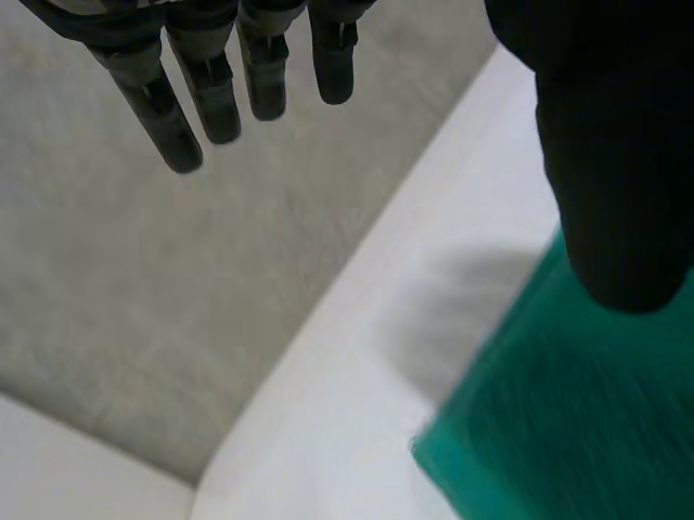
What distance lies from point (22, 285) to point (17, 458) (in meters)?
0.178

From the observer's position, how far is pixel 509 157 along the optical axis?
0.303 m

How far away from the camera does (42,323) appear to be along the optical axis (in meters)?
0.471

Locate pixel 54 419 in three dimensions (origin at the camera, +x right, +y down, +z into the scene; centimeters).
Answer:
(-33.2, 17.7, 47.7)

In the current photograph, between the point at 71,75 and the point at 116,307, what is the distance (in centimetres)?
25.4

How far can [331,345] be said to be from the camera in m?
0.392

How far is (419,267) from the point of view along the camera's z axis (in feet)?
1.056

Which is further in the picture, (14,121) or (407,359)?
(14,121)

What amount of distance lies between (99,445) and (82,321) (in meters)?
0.143

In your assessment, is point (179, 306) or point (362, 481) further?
point (179, 306)

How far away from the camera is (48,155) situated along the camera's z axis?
0.451 meters

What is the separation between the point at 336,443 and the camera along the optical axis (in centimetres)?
26.6

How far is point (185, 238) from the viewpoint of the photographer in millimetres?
491

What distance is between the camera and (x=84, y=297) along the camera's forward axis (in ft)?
1.565

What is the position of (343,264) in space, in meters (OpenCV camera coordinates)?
(-0.006, 0.001, 0.531)

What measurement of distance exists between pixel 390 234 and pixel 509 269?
0.743ft

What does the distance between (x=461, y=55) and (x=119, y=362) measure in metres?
0.556

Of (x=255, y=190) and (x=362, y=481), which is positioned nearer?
(x=362, y=481)

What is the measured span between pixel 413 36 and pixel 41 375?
589mm

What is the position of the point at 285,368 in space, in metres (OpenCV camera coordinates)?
(-0.070, 0.118, 0.478)

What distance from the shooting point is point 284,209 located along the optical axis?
0.510 meters
